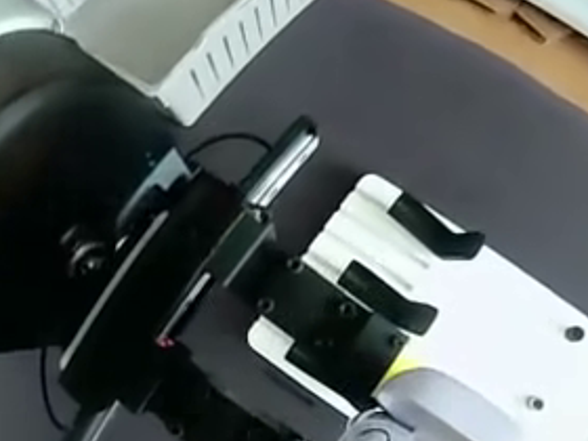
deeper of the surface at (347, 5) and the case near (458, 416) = The surface at (347, 5)
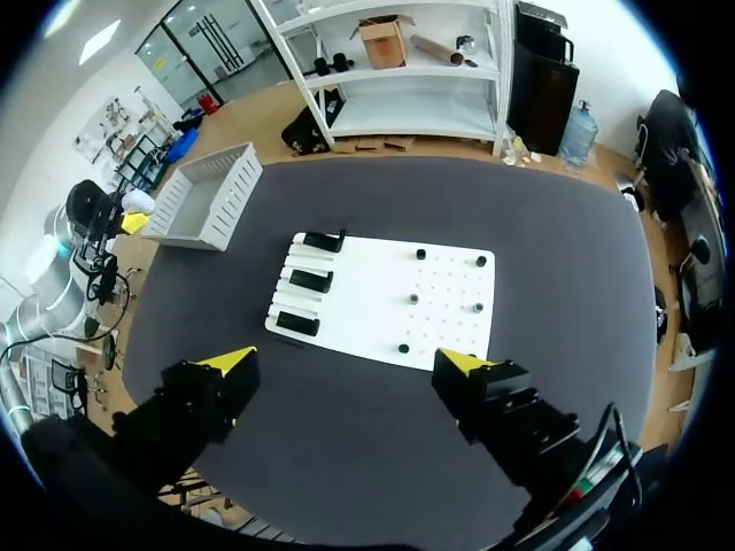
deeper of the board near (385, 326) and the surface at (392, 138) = The surface at (392, 138)
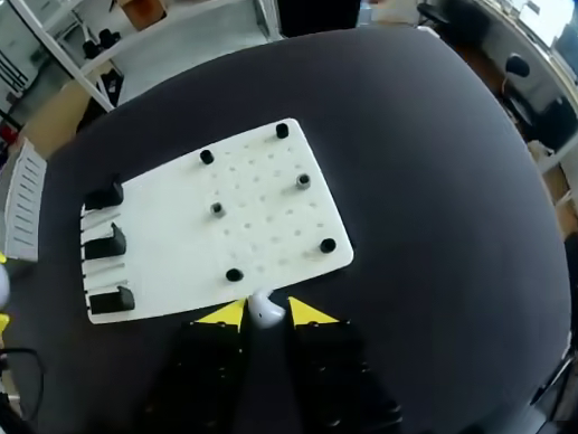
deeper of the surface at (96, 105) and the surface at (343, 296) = The surface at (96, 105)
